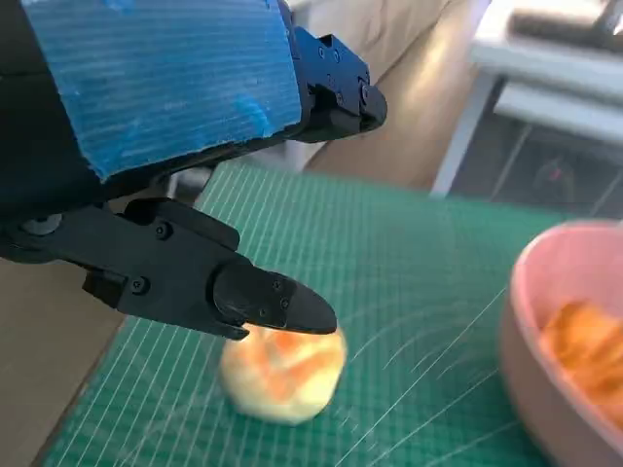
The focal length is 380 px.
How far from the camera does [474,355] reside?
11.95 inches

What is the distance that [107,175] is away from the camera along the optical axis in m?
0.05

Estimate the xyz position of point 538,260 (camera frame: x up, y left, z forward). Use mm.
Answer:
(-17, -163, 271)

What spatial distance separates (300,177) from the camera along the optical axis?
46.5cm

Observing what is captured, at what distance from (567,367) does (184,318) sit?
0.25m

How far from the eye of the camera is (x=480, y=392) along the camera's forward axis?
279 mm

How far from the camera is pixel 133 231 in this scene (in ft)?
0.26

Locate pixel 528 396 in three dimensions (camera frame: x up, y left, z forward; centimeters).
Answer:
(-8.7, -11.7, 20.4)

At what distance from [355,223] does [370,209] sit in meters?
0.03

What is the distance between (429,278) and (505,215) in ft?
0.55

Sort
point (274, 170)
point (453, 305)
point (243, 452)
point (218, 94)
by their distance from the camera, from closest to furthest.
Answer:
point (218, 94) < point (243, 452) < point (453, 305) < point (274, 170)

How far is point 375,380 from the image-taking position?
0.28 m

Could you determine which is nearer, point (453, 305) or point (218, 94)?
point (218, 94)

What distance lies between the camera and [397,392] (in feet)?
0.89

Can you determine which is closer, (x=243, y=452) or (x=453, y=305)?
(x=243, y=452)

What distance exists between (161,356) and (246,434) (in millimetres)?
83

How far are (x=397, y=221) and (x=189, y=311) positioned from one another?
1.176 ft

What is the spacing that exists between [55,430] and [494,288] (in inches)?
14.25

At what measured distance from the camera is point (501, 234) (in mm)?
427

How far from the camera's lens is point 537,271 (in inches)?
10.76

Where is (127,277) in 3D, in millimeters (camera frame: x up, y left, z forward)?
(-8, 37, 77)

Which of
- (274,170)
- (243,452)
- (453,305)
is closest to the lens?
(243,452)

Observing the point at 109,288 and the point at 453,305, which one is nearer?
the point at 109,288
